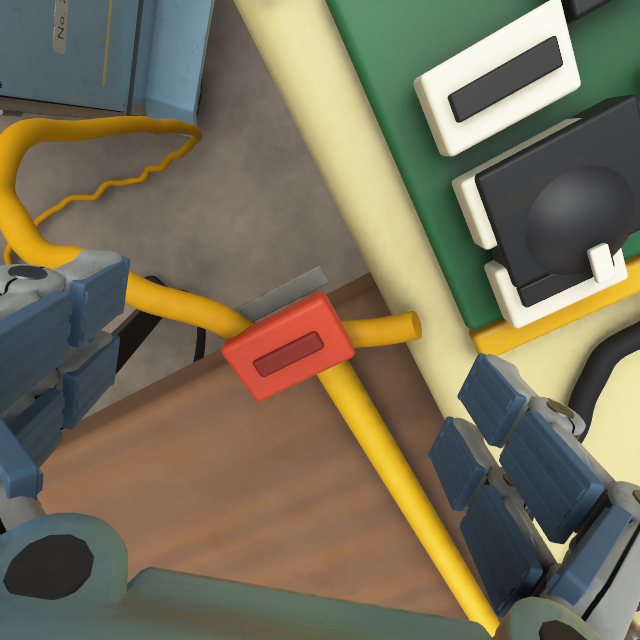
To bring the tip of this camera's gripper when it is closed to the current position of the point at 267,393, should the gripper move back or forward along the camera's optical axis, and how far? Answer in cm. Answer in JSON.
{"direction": "forward", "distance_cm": 5.3}

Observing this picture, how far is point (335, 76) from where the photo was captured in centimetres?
16.8

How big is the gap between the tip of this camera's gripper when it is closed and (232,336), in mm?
60

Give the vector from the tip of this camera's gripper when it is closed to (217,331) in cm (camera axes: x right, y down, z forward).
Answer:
(-3.9, -1.1, 4.7)

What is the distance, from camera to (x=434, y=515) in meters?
0.311

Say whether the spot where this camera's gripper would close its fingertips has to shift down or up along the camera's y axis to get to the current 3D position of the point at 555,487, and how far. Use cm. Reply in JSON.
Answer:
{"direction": "down", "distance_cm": 2.3}

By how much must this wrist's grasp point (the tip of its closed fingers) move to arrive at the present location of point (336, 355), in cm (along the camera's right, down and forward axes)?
(1.6, 0.0, 4.6)

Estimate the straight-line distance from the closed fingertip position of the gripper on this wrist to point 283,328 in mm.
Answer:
43

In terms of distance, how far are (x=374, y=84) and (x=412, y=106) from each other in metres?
0.017

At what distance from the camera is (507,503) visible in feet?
0.396

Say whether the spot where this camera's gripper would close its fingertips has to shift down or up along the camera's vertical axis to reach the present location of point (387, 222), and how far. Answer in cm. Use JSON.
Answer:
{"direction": "up", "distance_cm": 6.1}

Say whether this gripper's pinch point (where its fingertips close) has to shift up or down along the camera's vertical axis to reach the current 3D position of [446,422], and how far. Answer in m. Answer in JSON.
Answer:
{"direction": "down", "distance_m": 0.022}

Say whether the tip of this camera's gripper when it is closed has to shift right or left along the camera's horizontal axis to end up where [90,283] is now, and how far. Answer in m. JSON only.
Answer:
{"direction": "left", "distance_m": 0.051}

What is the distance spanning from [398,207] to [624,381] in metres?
0.162

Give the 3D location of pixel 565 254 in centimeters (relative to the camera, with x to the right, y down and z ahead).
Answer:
(9.5, -2.5, 16.2)

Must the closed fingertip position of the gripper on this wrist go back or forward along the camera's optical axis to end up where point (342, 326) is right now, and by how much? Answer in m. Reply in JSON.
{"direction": "forward", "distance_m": 0.047}

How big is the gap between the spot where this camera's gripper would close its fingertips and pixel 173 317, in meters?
0.073

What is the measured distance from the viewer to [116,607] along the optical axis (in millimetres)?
42

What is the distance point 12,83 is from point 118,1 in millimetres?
246

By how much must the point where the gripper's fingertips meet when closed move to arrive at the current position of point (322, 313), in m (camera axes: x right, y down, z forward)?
(0.009, -0.020, 0.037)
